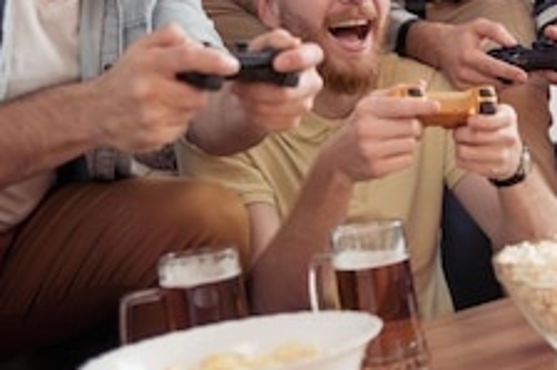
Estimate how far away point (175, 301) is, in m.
1.127
